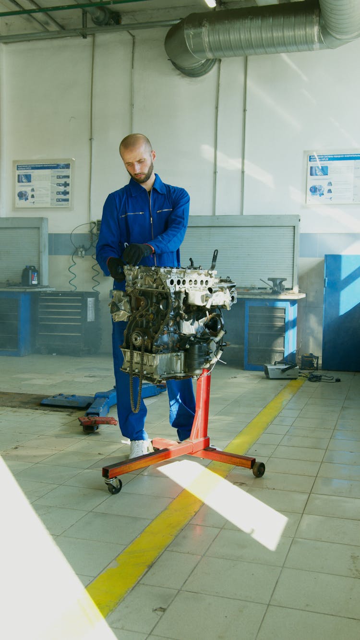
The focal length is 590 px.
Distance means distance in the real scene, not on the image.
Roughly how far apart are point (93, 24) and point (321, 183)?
334 cm

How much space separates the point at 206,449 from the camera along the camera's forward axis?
2.91 m

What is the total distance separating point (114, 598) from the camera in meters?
1.70

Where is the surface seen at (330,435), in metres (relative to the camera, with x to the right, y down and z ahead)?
(0.90, 0.69, 3.53)

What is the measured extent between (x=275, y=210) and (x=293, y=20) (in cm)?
189

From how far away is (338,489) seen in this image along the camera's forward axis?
2.62 m

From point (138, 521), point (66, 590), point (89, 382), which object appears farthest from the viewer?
point (89, 382)

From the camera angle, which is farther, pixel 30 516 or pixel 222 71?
pixel 222 71

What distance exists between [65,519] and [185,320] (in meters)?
0.92

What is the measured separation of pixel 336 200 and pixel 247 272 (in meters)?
1.20

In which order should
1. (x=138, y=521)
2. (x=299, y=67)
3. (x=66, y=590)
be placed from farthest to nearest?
1. (x=299, y=67)
2. (x=138, y=521)
3. (x=66, y=590)

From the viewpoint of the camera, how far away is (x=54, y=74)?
719 cm

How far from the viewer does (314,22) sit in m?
5.29

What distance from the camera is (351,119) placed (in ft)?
20.1

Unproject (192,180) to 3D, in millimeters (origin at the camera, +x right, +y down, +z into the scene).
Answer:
(141, -1599, 6758)

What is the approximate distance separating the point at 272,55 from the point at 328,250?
7.20 feet

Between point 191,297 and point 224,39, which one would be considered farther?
point 224,39

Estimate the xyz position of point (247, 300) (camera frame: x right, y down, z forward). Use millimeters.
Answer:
(689, -195, 5969)

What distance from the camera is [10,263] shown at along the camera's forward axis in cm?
743

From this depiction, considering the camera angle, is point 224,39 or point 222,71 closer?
point 224,39

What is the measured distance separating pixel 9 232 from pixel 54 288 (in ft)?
3.02

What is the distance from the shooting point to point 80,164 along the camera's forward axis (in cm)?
717

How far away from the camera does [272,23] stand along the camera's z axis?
539 centimetres
